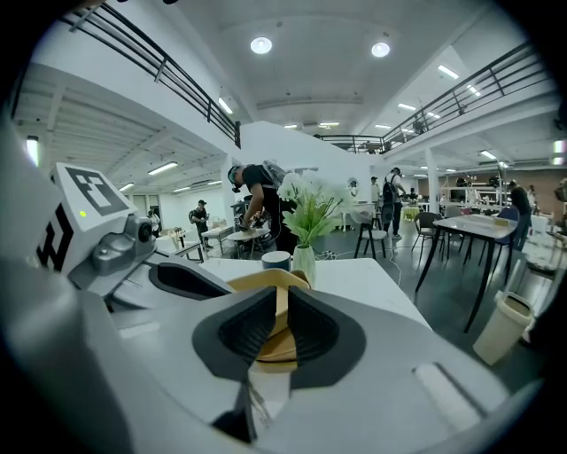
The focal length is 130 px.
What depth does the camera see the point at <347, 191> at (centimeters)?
23.8 cm
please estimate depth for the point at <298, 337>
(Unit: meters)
0.083 m
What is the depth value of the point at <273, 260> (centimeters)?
32.4 cm
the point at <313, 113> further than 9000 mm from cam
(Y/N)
N
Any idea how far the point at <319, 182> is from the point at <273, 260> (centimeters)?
21.1 cm
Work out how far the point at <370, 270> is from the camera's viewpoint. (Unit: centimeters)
37.1 cm
